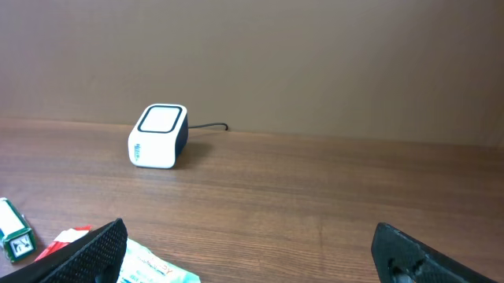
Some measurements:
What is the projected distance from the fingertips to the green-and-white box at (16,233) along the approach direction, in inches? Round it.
around 6 in
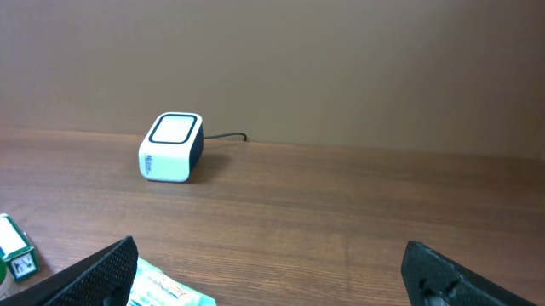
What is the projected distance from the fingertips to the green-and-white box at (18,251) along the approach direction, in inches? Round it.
around 6 in
